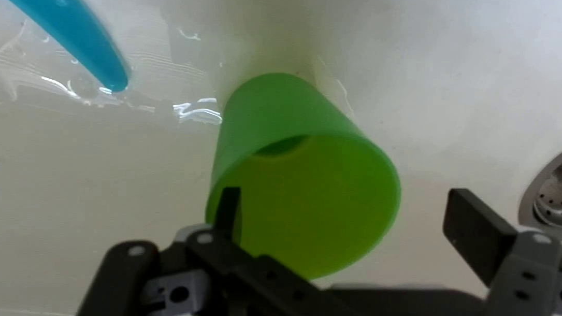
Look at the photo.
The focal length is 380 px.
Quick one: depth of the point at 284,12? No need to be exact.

Close to 7 inches.

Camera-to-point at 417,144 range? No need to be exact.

9 inches from the camera.

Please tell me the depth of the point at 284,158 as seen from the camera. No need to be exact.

The camera is 9 inches from the point at 284,158.

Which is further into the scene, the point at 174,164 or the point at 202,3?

Farther: the point at 174,164

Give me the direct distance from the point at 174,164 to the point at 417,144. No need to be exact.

Best guess: 6 inches.

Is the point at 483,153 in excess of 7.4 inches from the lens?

yep

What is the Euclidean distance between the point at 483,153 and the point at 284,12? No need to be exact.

That's roughly 6 inches.

